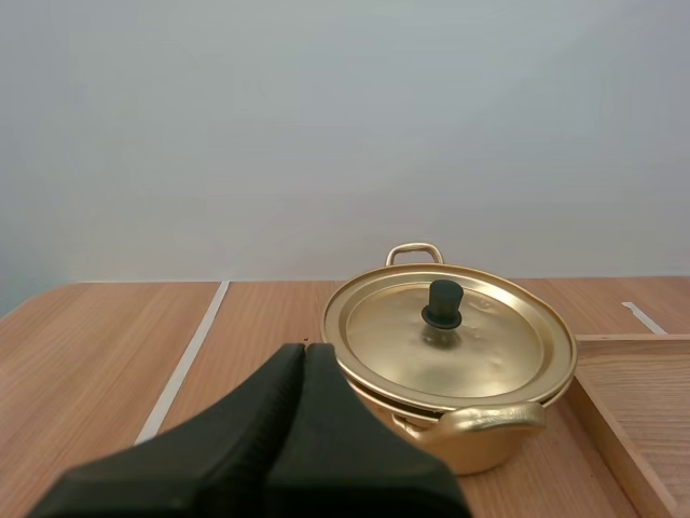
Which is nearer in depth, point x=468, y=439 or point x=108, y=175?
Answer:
point x=468, y=439
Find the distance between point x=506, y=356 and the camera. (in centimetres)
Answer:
26.0
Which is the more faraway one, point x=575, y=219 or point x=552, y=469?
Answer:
point x=575, y=219
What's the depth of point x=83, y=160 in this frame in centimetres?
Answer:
43.6
